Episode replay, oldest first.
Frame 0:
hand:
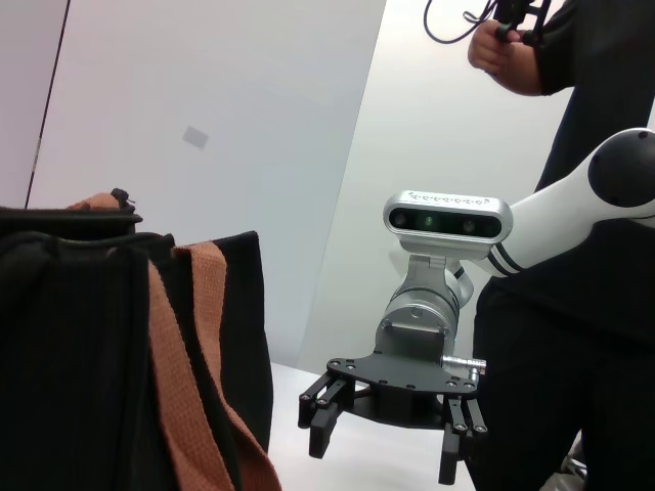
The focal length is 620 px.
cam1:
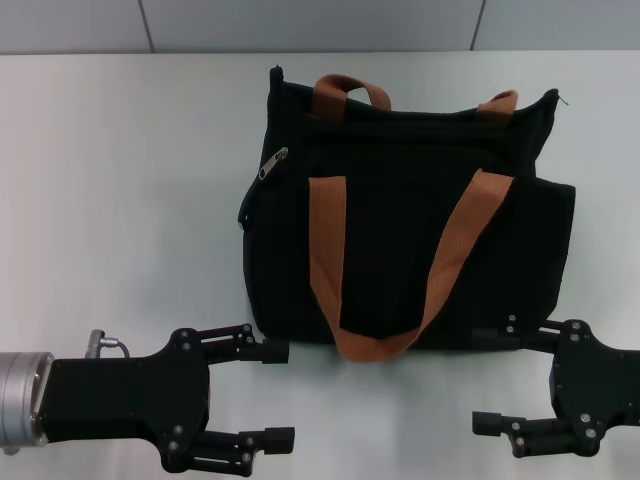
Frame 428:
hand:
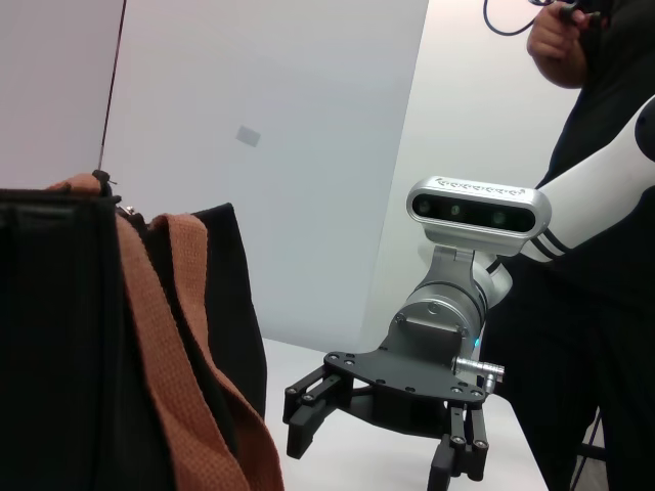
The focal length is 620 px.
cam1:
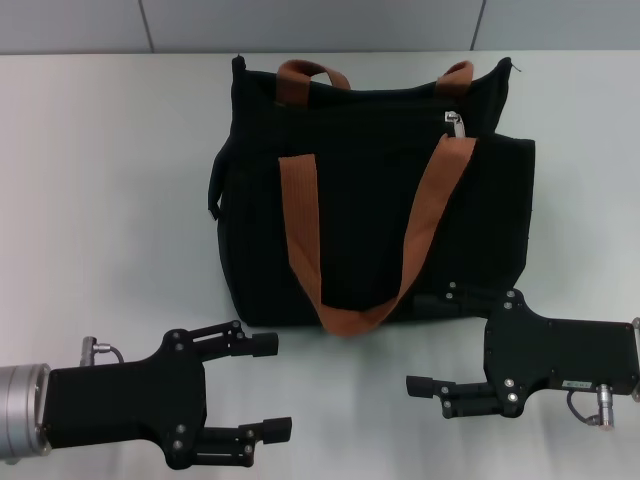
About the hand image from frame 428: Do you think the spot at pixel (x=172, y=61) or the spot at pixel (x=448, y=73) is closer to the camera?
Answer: spot at pixel (x=172, y=61)
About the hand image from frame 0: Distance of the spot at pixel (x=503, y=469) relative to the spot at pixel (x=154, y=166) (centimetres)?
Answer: 66.6
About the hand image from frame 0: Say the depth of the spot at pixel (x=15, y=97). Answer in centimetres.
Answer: 76.4
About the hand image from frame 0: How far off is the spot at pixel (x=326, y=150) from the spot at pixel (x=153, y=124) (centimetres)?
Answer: 23.2
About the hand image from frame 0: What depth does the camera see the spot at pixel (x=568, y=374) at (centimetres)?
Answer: 87.4
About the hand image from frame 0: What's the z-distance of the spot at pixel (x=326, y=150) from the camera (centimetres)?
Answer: 82.1
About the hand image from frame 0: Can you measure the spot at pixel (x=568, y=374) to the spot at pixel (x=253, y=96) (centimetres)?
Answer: 57.5
